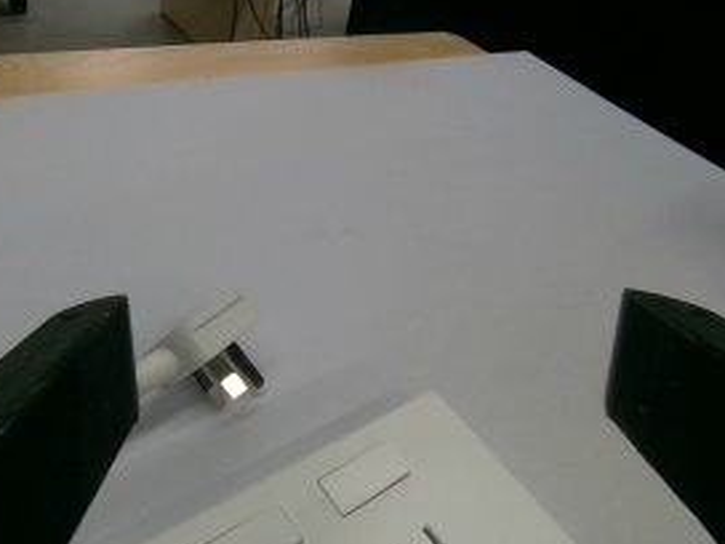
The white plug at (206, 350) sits nineteen centimetres from the camera.
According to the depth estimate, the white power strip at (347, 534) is seventeen centimetres from the camera.
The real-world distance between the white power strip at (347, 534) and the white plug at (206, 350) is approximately seven centimetres.
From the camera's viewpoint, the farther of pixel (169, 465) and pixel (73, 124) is pixel (73, 124).
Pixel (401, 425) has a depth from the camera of twenty centimetres.
